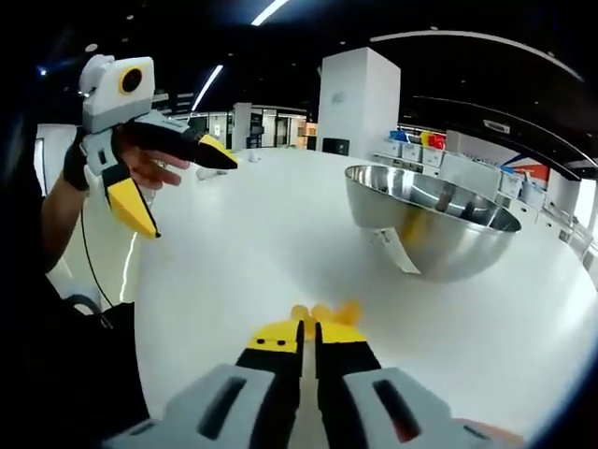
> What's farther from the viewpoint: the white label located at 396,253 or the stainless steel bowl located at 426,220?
white label
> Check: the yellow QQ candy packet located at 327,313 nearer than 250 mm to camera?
yes
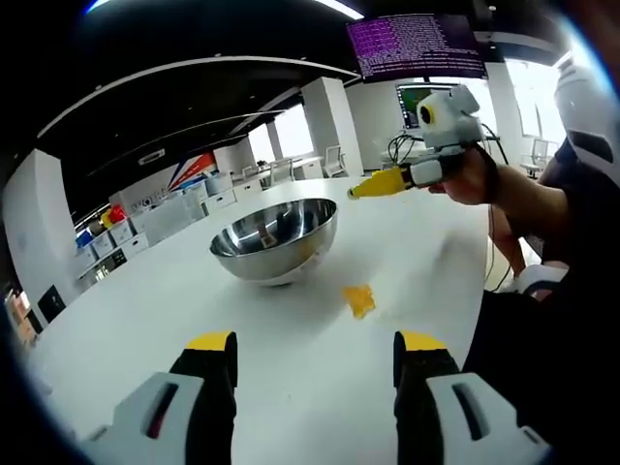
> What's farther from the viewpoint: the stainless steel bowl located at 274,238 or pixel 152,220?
pixel 152,220
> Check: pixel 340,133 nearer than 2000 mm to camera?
no
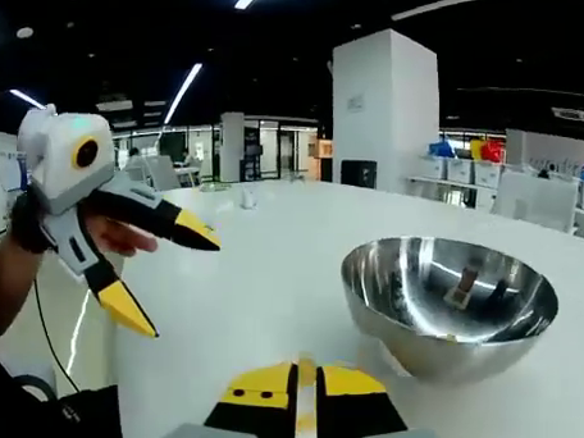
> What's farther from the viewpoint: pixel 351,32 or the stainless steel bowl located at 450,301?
pixel 351,32
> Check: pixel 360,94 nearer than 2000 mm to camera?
no
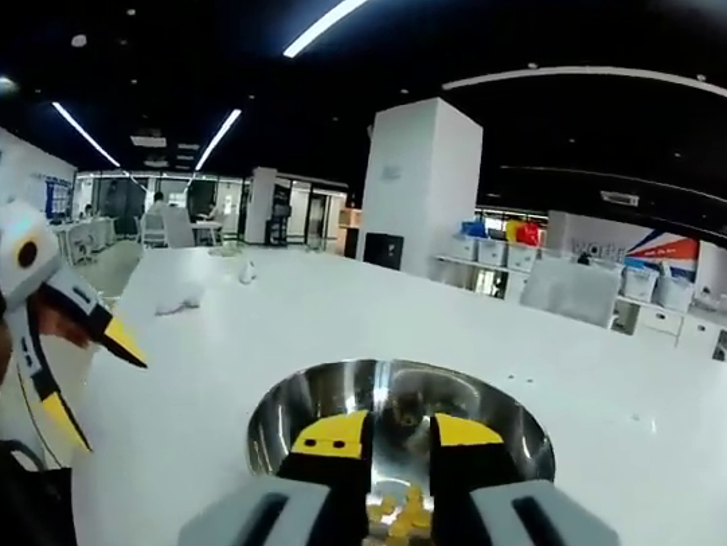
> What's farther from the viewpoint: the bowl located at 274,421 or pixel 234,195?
pixel 234,195
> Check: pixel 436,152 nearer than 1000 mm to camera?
no
